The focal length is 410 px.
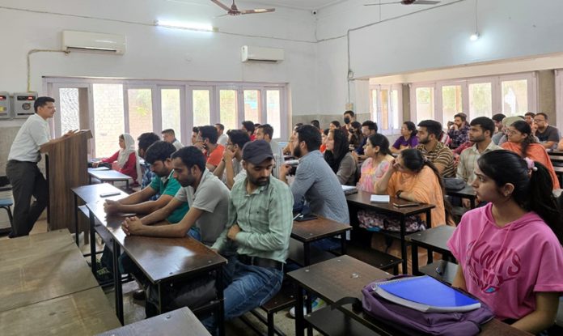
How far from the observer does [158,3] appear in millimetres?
7016

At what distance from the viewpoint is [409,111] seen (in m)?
11.1

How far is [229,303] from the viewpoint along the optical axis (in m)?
2.02

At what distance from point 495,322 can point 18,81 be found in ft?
21.8

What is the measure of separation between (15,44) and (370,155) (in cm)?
529

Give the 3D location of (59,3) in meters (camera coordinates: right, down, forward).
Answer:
(-3.33, -2.46, 6.19)

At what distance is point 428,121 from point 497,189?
3.10m

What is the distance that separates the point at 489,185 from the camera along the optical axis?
59.9 inches

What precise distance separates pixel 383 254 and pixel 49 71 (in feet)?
18.5

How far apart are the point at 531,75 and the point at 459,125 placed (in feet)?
7.38

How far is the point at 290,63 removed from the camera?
8.68m

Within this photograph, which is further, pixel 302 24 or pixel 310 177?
pixel 302 24

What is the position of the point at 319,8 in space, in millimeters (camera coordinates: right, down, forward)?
(808, -3423, 8867)

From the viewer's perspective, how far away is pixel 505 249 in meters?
1.47

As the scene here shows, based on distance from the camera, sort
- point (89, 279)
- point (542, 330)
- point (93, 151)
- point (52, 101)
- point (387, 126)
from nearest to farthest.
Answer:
point (542, 330)
point (89, 279)
point (52, 101)
point (93, 151)
point (387, 126)

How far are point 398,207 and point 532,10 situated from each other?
439 cm

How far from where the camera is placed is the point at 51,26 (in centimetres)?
612

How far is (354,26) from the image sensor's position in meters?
8.20

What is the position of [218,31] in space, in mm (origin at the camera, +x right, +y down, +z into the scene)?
(-1167, -2531, 7688)

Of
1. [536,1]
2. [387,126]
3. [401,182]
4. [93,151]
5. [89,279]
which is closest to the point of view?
[89,279]

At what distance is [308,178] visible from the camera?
9.73ft
